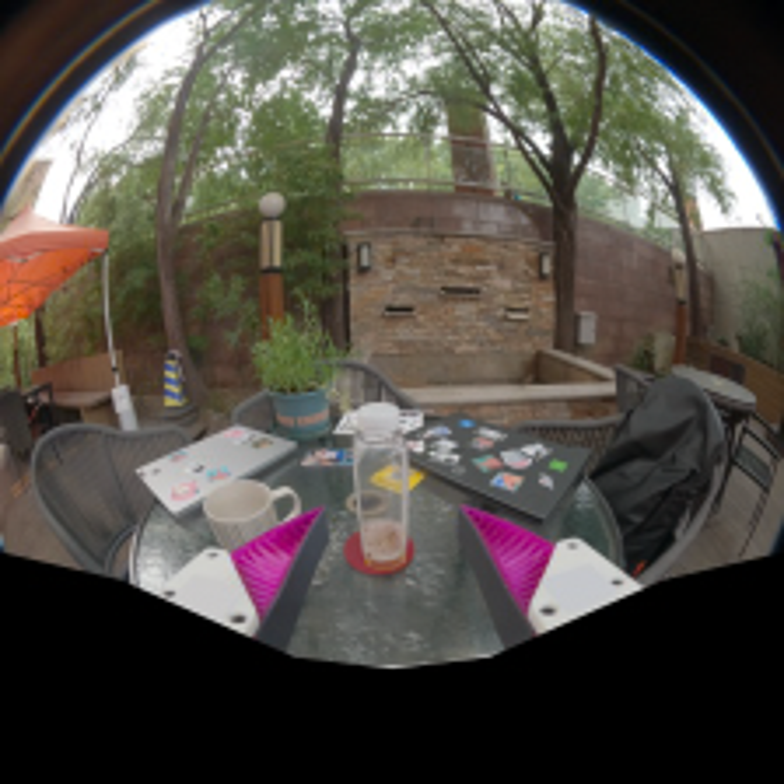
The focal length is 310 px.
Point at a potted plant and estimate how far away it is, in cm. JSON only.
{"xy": [292, 362], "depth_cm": 61.9}
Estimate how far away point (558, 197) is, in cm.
266.7
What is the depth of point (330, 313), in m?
2.781
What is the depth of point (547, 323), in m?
3.280
